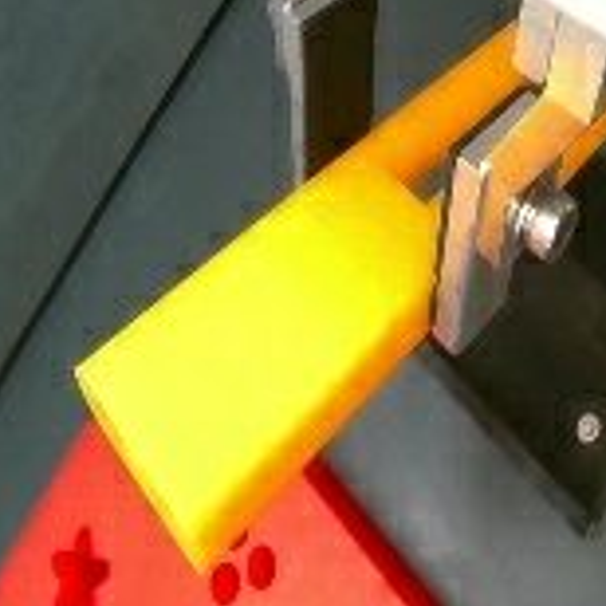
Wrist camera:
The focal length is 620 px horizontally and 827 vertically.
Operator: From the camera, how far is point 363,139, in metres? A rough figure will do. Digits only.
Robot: 0.17
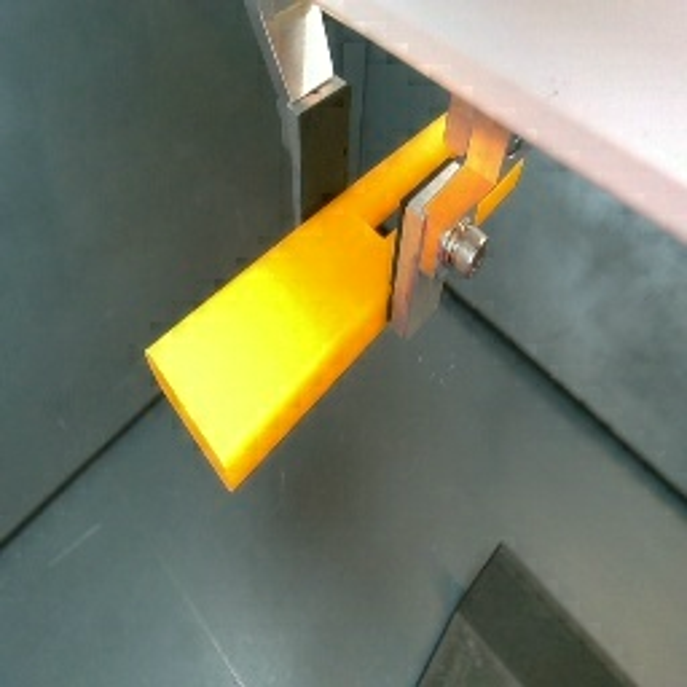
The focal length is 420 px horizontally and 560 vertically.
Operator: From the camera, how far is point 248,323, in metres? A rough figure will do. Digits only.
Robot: 0.12
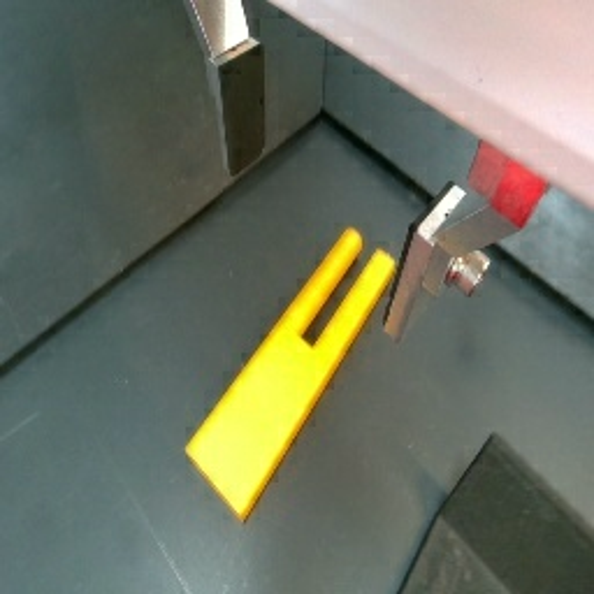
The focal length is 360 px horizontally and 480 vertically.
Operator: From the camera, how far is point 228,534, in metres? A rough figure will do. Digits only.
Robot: 0.18
